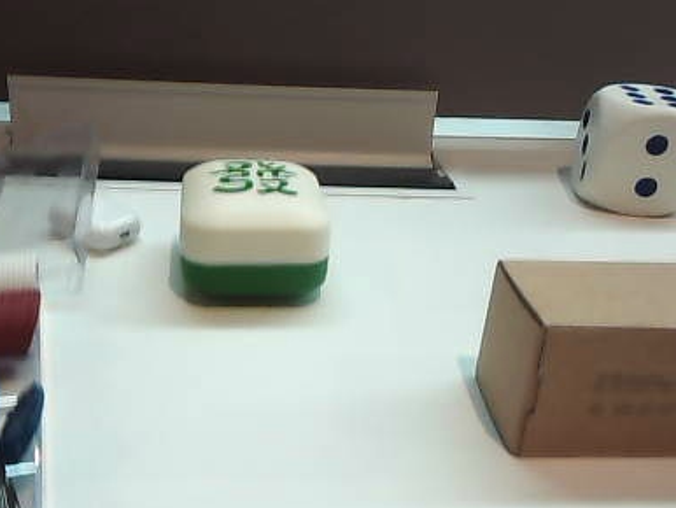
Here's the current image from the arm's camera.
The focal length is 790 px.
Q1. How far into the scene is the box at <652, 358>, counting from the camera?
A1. Around 345 mm.

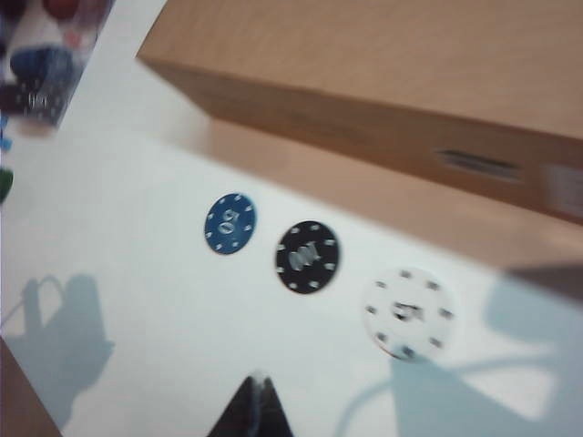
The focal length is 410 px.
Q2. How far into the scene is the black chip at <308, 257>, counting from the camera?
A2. Around 217 mm.

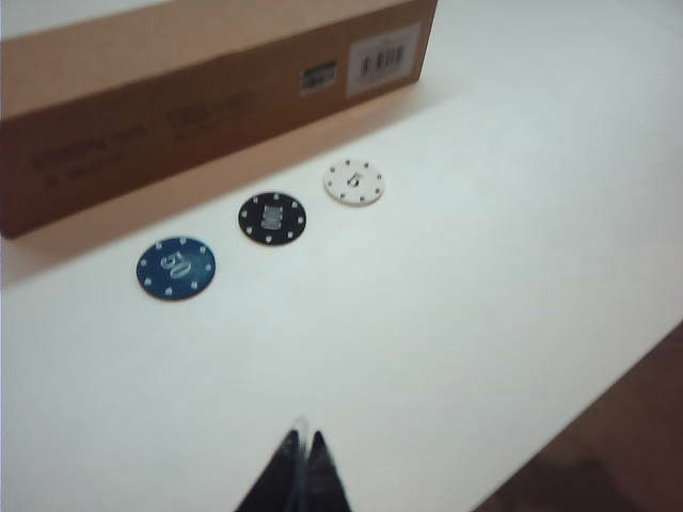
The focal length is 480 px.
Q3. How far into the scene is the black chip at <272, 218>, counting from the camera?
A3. Around 282 mm.

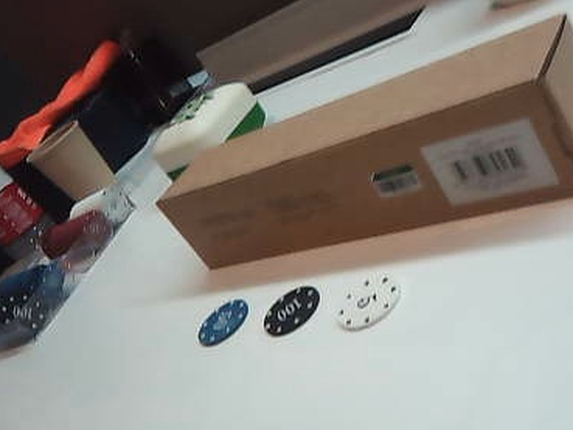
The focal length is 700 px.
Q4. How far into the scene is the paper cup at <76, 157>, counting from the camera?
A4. Around 843 mm.

